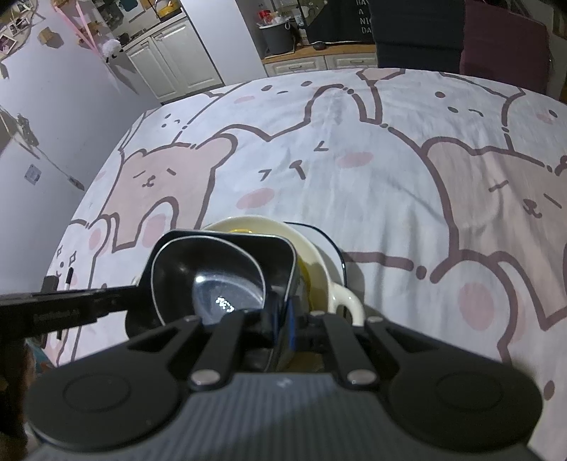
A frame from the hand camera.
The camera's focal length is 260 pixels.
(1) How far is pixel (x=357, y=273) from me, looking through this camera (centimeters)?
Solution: ~25.1cm.
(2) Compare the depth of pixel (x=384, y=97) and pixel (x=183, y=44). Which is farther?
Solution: Pixel (x=183, y=44).
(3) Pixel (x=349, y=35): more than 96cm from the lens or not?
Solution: Yes.
